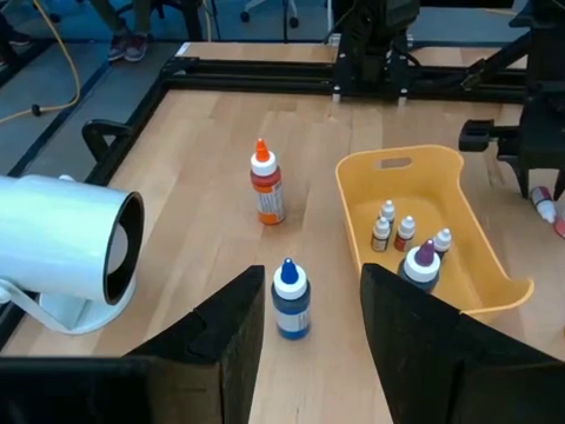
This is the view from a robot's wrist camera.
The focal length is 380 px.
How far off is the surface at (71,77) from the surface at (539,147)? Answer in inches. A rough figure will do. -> 113 inches.
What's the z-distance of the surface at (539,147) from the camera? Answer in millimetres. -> 381 millimetres.
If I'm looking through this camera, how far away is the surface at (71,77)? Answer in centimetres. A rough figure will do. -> 256 centimetres.
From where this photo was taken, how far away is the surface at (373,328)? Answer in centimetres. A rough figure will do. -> 10 centimetres.
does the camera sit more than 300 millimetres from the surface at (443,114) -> Yes.
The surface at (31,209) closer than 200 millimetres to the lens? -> No.
